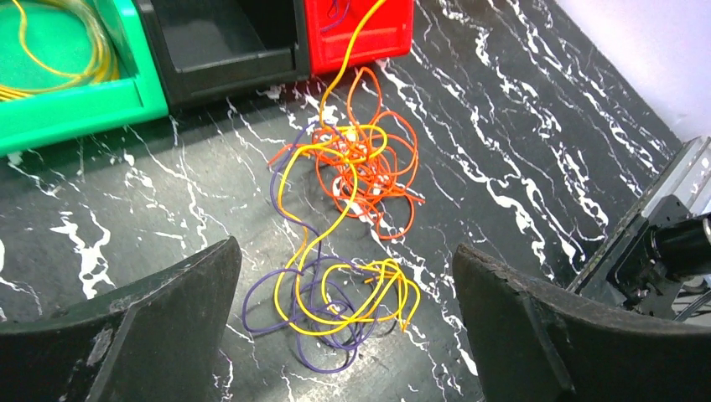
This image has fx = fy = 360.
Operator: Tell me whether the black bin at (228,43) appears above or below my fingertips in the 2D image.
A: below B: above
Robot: B
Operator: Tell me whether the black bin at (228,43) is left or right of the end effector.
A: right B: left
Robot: B
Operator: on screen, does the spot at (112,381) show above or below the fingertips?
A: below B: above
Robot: A
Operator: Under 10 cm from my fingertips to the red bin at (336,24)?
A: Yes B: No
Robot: B
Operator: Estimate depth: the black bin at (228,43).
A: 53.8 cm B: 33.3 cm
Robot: B
